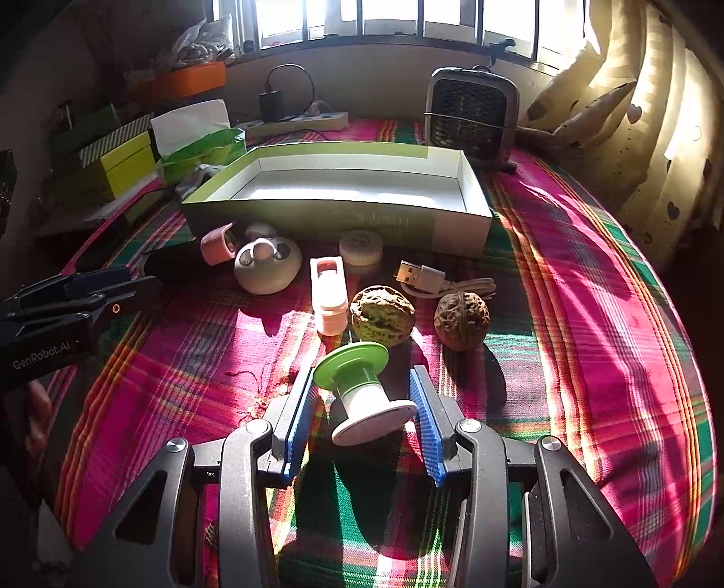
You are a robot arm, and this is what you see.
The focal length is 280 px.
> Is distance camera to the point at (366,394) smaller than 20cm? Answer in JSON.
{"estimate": true}
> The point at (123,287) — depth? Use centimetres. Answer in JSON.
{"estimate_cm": 11.6}
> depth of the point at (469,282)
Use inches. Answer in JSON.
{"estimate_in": 6.1}
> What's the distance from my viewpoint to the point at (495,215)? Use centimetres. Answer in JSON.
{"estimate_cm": 22.8}
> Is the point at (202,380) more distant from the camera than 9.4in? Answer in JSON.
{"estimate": false}
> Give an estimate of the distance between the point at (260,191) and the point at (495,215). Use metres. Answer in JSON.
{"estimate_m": 0.237}
